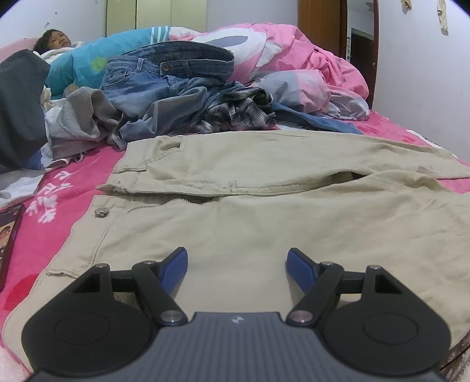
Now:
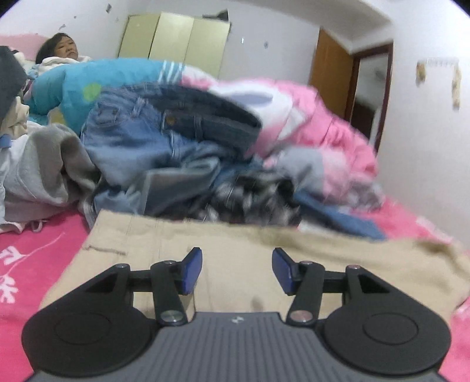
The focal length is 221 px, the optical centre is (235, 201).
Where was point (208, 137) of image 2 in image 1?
[196, 74]
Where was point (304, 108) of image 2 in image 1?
[279, 41]
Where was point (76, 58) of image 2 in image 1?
[70, 45]
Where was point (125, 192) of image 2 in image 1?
[141, 119]
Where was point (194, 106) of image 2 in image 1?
[181, 55]
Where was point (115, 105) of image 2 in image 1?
[122, 67]
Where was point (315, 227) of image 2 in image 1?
[293, 128]
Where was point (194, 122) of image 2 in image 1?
[183, 65]
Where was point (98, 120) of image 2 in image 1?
[111, 80]
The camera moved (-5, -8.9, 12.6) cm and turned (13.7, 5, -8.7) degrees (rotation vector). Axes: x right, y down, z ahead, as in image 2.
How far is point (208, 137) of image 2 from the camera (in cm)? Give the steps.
Match in image 1: (196, 74)
Lens distortion: too large to triangulate
Depth ≈ 40.3 cm
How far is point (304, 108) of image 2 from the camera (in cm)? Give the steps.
Match in image 1: (279, 41)
Lens distortion: too large to triangulate
Depth ≈ 63.5 cm
